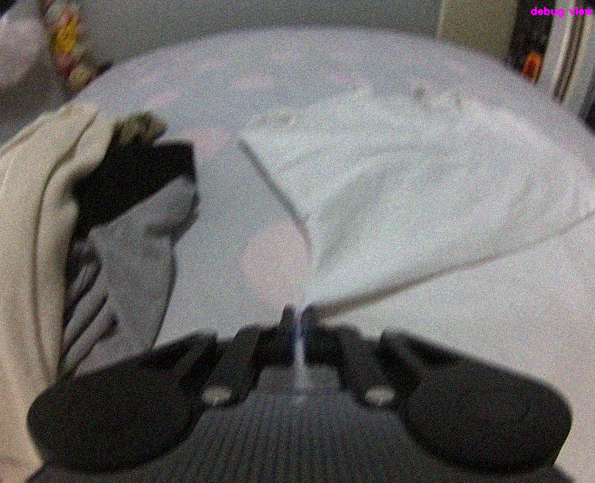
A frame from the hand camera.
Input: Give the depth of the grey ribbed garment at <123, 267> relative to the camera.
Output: 15.2 centimeters
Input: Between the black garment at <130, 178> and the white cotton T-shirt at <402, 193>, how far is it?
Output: 22.7 centimeters
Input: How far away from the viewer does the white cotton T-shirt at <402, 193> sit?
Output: 21.8 centimeters
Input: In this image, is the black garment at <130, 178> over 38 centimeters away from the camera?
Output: no
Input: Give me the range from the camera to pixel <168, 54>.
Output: 60.4 centimeters
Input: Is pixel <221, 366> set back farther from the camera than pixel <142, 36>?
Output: no
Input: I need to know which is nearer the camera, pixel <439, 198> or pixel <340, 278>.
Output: pixel <340, 278>
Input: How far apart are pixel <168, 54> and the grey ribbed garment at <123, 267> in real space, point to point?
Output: 78.4 centimeters
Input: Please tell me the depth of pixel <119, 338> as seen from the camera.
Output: 14.2 centimeters
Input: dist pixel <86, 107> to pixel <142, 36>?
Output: 139.7 centimeters
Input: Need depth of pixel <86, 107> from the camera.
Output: 24.4 centimeters
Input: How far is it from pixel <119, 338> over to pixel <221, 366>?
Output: 11.5 centimeters
